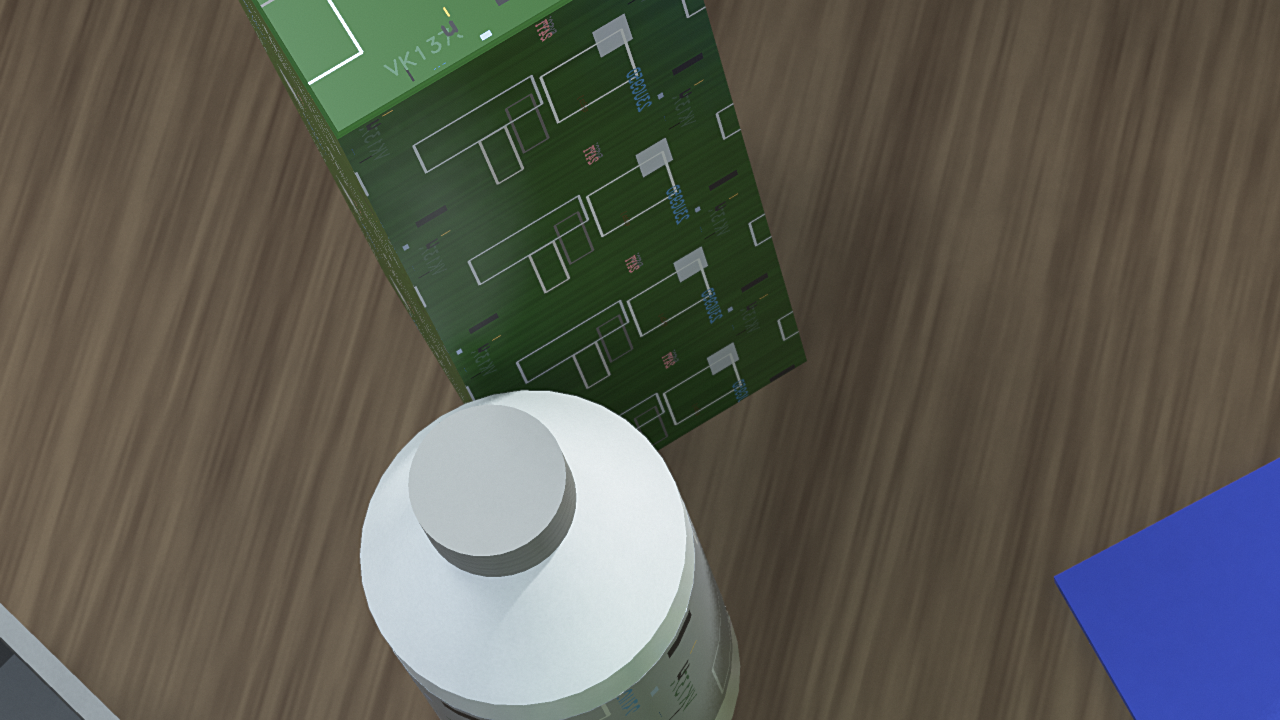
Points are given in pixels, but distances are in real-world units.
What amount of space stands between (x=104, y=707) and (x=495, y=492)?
8.5 cm

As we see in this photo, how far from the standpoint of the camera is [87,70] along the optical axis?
0.949 metres

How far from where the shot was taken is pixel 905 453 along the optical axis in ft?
2.914

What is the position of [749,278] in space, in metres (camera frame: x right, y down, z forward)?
(0.023, -0.017, 0.842)

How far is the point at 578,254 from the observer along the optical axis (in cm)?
78.8

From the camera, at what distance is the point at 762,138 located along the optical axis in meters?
0.919

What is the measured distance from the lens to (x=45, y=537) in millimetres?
909

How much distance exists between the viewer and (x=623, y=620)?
78.1 cm

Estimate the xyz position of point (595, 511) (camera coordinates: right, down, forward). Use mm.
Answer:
(-9, 29, 775)

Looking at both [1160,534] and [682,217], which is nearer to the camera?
[682,217]

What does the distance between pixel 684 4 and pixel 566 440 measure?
10.1 centimetres

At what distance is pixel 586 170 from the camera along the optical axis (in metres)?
0.759

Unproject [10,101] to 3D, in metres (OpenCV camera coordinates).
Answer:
(-0.148, -0.061, 0.949)

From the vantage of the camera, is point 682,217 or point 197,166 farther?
point 197,166

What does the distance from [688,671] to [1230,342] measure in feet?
0.500

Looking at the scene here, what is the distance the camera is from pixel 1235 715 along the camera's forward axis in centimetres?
85.3

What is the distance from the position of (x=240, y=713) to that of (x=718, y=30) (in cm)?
19.1

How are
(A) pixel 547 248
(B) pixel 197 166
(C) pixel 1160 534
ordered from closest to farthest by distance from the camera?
(A) pixel 547 248 → (C) pixel 1160 534 → (B) pixel 197 166

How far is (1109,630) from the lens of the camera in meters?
0.863

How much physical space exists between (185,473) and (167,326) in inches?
1.42

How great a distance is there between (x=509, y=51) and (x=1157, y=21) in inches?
10.06

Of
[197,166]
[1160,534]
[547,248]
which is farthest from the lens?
[197,166]
